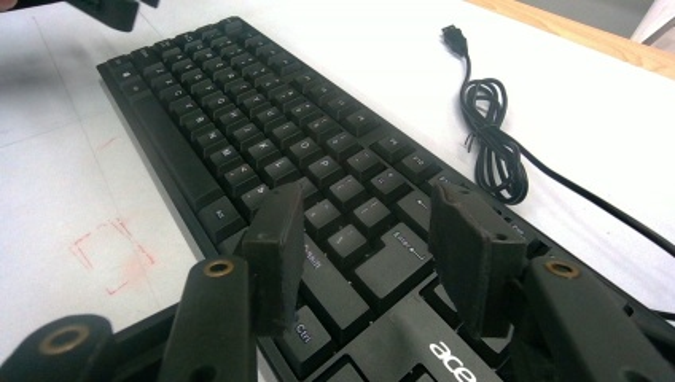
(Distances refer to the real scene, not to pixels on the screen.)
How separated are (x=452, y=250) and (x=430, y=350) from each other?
0.06 metres

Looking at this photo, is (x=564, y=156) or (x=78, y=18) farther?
(x=78, y=18)

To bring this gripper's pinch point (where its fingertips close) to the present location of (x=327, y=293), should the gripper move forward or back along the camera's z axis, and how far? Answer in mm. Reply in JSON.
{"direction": "forward", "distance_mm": 27}

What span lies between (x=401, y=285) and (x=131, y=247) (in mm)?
138

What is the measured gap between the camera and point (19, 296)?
6.35 inches

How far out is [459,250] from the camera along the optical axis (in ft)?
0.27

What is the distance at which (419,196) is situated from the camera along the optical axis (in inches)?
6.65

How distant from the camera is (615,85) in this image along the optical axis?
10.79 inches

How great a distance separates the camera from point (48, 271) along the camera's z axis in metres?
0.17

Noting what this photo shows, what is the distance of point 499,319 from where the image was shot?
7.5 centimetres

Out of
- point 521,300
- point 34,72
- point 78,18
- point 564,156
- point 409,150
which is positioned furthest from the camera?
point 78,18

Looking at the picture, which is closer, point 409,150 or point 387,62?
point 409,150

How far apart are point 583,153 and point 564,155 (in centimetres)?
1.3

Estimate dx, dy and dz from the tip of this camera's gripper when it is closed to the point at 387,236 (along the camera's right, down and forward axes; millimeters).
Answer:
(14, 14, 43)

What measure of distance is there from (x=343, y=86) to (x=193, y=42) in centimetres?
12.9

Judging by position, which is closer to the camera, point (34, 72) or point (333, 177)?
point (333, 177)

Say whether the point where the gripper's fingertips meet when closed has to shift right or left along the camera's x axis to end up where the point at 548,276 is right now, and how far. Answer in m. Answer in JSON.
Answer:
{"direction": "right", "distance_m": 0.031}

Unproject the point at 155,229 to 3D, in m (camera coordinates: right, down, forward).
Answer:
(-0.098, 0.021, 0.186)

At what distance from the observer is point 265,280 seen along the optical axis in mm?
74

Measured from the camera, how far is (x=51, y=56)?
309 mm

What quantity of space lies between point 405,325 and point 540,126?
7.25 inches

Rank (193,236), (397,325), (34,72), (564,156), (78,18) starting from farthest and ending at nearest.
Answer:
1. (78,18)
2. (34,72)
3. (564,156)
4. (193,236)
5. (397,325)

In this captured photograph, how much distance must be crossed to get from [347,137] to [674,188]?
19.4 cm

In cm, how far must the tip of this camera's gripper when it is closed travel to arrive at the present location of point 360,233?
5.1

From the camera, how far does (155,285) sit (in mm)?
164

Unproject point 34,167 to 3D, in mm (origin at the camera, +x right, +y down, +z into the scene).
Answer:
(-192, -14, 217)

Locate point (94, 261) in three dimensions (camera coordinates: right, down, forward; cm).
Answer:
(-12.2, 3.6, 17.3)
